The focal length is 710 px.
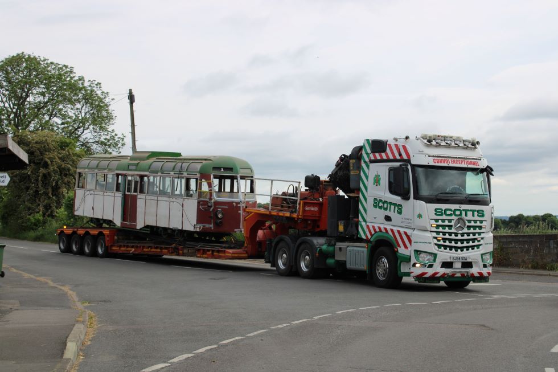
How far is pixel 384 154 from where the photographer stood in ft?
59.4

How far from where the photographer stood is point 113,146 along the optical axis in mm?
62875

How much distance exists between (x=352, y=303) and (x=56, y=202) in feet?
126

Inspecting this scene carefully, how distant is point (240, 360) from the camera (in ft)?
29.1

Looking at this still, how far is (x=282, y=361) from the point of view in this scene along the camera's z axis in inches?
346

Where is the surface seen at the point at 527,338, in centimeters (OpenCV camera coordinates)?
(359, 220, 1027)

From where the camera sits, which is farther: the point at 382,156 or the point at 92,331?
the point at 382,156

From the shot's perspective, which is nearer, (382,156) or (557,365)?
(557,365)

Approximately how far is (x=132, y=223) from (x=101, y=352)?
741 inches

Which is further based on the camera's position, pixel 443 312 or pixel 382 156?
pixel 382 156

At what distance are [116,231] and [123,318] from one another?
1666 cm

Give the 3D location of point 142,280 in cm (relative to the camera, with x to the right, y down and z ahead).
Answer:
(-390, 269, 2028)

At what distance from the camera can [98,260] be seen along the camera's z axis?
2844 centimetres

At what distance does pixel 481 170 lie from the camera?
17672mm

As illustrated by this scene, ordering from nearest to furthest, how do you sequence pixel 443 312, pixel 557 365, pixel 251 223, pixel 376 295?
pixel 557 365 → pixel 443 312 → pixel 376 295 → pixel 251 223

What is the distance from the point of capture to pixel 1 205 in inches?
2014

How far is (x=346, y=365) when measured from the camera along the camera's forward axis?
848 cm

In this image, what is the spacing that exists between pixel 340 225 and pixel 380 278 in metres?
2.38

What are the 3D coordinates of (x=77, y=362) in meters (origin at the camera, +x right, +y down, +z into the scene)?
(-2.54, 2.23, 8.98)

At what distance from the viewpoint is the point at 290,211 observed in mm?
21344

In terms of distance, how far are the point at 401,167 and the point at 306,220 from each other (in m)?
4.64

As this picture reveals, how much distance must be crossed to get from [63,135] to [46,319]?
5009cm

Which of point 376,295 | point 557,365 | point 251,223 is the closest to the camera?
point 557,365
